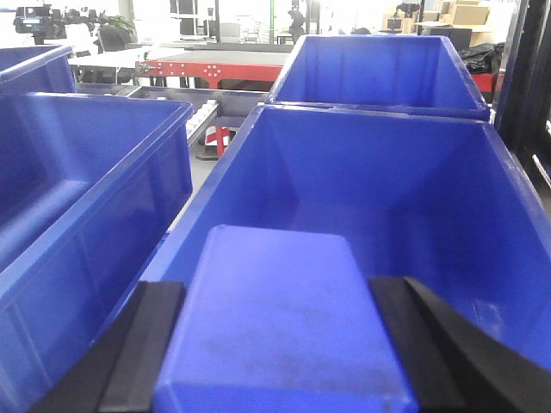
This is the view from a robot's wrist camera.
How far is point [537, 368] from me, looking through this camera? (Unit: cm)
7.4 cm
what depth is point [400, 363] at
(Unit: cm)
7.8 cm
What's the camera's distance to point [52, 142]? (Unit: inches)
31.0 in
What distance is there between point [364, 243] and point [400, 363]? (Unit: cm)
58.0 cm
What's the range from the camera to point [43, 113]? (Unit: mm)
763 mm
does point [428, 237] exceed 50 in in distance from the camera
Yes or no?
no
